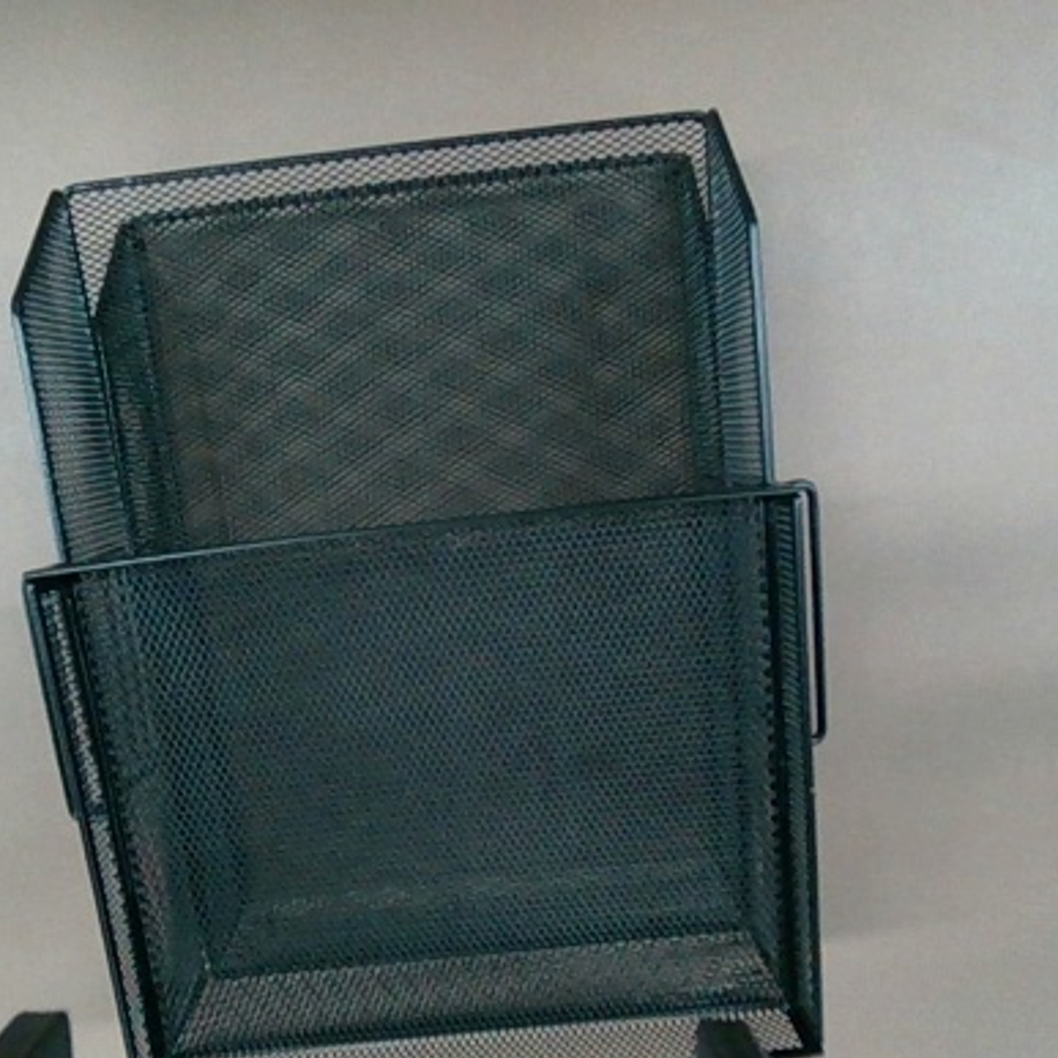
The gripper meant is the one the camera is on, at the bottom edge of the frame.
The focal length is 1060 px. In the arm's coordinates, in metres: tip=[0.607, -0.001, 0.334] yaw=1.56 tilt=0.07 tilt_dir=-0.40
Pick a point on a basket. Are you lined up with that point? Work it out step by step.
Basket: at (550, 813)
Going straight down, the gripper lands at: (452, 658)
Offset right in the image ≈ 0.046 m
Offset up in the image ≈ -0.076 m
Image right, in the arm's axes = (cos(yaw), sin(yaw)) = (cos(1.56), sin(1.56)) = (0.011, 1.000)
Image up, in the arm's axes = (-sin(yaw), cos(yaw)) = (-1.000, 0.011)
Move = offset right × image right + offset up × image up = 0.046 × (0.011, 1.000) + (-0.076) × (-1.000, 0.011) = (0.077, 0.045) m
Goal = tip + move = (0.607, -0.001) + (0.077, 0.045) = (0.684, 0.044) m
Length of the move = √(0.077² + 0.045²) = 0.089 m
Lined up (within 0.02 m)? 0.089 ≥ 0.02, so no
